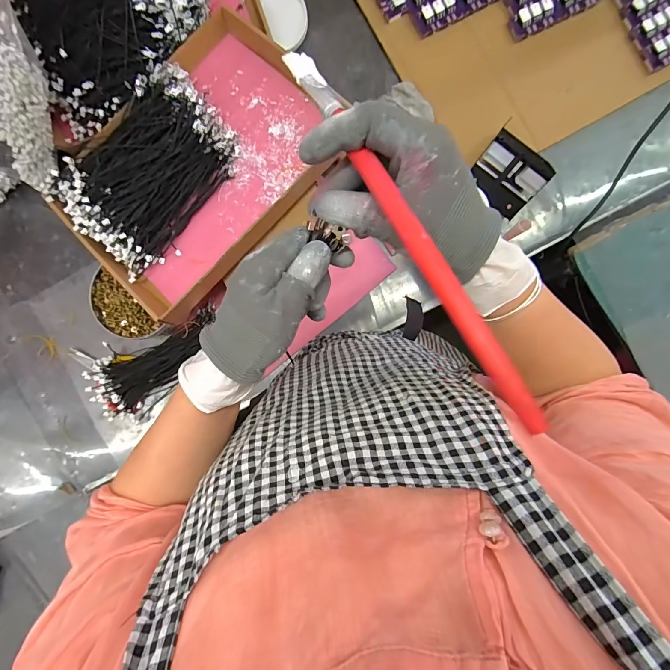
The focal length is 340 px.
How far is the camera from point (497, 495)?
174 millimetres

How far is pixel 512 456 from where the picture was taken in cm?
19.2

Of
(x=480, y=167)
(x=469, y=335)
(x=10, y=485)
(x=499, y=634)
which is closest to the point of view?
(x=499, y=634)

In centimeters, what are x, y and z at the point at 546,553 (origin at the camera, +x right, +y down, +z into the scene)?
(9.5, 9.8, 15.0)

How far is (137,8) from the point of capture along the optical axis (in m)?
0.522

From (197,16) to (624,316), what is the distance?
0.895 m

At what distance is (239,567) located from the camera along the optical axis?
0.175 m

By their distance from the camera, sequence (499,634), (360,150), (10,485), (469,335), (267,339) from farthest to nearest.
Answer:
(10,485)
(267,339)
(360,150)
(469,335)
(499,634)

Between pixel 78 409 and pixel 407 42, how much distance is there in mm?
892

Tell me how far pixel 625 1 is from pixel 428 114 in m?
0.388

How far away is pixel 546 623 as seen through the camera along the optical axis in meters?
0.135

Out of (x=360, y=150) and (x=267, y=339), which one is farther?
(x=267, y=339)

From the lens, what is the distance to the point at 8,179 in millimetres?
602

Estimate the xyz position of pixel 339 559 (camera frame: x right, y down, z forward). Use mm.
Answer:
(2, 110, 165)

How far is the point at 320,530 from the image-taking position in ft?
0.611

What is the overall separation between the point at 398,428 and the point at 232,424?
0.508ft

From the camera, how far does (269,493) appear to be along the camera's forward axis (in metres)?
0.196

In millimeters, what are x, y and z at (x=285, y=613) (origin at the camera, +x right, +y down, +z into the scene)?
(-24, 133, 160)

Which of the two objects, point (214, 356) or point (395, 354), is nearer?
point (214, 356)

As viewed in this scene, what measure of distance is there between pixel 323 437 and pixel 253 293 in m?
0.107

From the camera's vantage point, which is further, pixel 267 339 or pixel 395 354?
pixel 395 354

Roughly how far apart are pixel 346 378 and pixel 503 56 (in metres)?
0.647

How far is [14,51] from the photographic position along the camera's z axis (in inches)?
18.37
